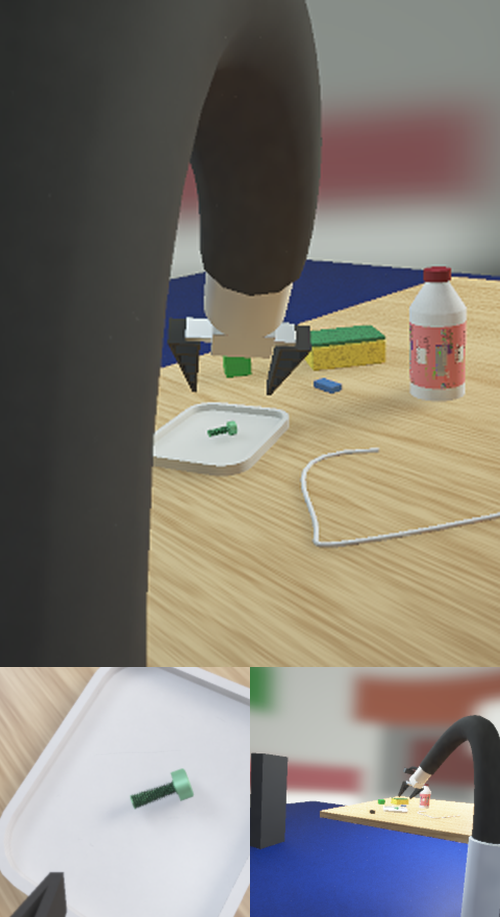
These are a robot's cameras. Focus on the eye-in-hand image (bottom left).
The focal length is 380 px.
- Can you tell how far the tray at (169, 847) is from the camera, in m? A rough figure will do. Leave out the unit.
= 0.19
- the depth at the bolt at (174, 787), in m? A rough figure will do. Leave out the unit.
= 0.19
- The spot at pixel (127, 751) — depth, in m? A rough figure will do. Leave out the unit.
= 0.21
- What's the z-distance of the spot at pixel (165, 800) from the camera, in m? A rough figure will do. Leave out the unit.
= 0.20
